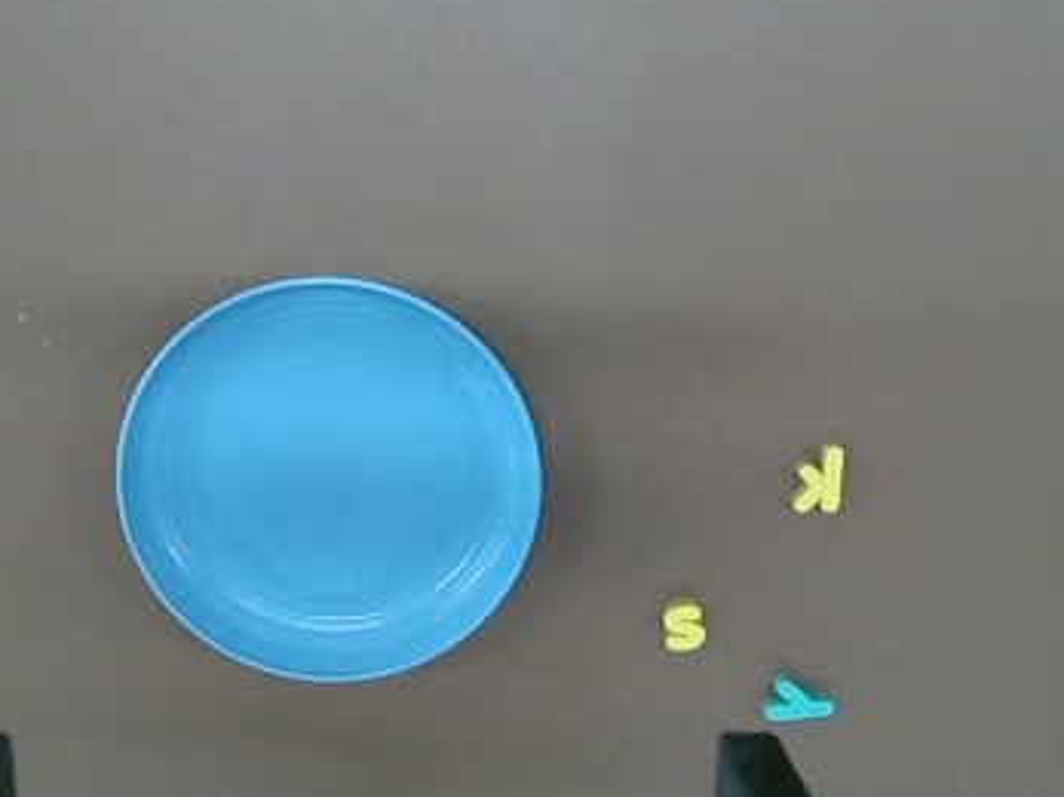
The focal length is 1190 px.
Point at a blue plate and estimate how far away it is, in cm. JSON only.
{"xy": [329, 479], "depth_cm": 57.4}
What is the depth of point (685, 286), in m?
0.560
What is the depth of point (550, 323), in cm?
56.3
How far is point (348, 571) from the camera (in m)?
0.583
